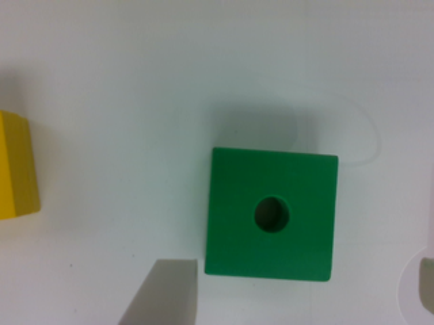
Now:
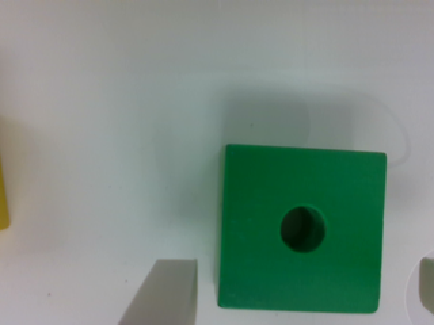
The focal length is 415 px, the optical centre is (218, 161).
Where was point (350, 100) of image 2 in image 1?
[317, 112]
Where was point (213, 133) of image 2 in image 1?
[204, 137]
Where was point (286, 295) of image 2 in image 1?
[258, 266]
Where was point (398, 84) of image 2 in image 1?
[356, 99]
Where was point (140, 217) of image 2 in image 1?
[144, 204]
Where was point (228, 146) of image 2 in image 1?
[214, 149]
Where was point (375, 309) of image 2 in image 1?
[328, 278]
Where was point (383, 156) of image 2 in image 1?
[335, 158]
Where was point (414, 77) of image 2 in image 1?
[370, 93]
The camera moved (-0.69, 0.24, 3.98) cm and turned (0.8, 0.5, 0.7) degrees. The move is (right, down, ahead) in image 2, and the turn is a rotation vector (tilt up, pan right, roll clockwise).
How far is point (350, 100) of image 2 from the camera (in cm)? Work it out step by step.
Same point in image 1: (317, 112)
Lens distortion: small
Corrected for the turn = (317, 112) rotated by (-0.8, -0.5, -0.7) degrees = (312, 117)
Shift in x = 312 - 350 = -38 px
Pixels from centre = 312 - 218 = 94 px
Depth = (focal length * move right - pixels from centre * move ahead) / shift = (415 * (-0.69) - 94 * 3.98) / (-38) = (-286.35 - 374.12) / (-38) = -660.47 / (-38) = 17.4 cm
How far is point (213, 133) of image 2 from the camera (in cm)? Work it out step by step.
Same point in image 1: (204, 137)
Lens distortion: small
Corrected for the turn = (204, 137) rotated by (-0.8, -0.5, -0.7) degrees = (200, 143)
Shift in x = 200 - 213 = -13 px
Pixels from centre = 200 - 218 = -18 px
Depth = (focal length * move right - pixels from centre * move ahead) / shift = (415 * (-0.69) - (-18) * 3.98) / (-13) = (-286.35 - (-71.64)) / (-13) = -214.71 / (-13) = 16.5 cm
